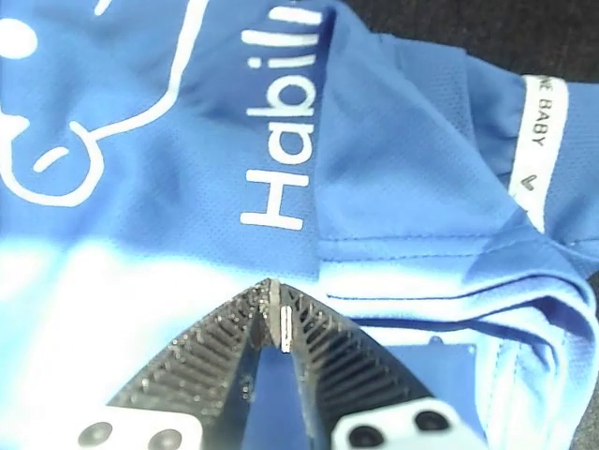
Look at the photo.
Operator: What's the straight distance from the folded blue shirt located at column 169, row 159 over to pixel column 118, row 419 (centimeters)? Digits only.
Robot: 8.3
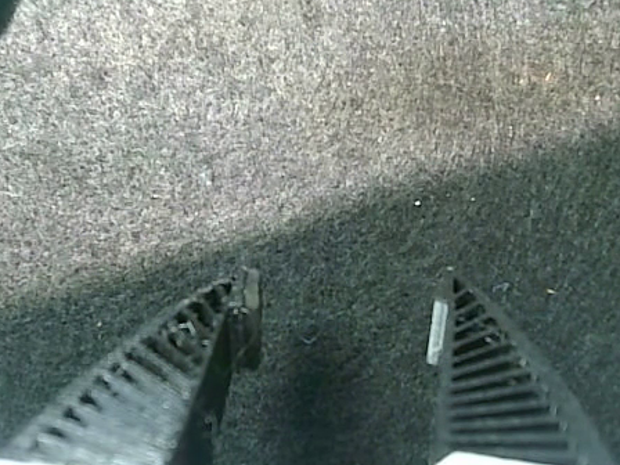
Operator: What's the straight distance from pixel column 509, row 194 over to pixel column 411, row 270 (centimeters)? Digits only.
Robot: 3.1
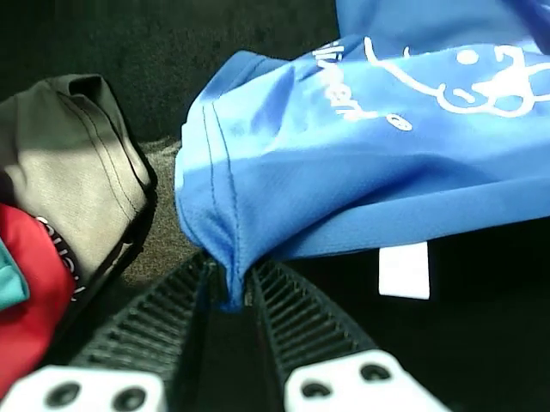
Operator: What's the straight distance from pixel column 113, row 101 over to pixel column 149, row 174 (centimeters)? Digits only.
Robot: 5.3
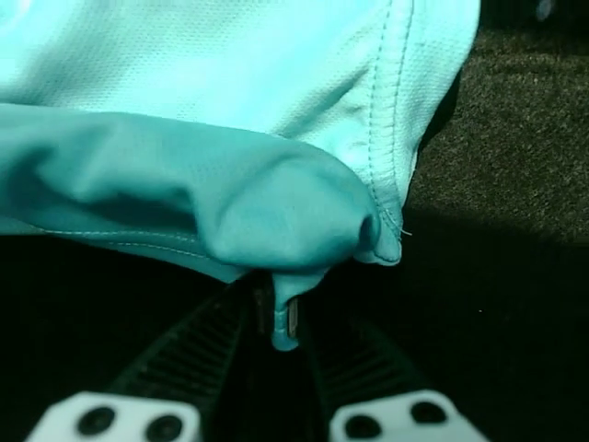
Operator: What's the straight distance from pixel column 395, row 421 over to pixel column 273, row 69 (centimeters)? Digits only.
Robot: 11.0
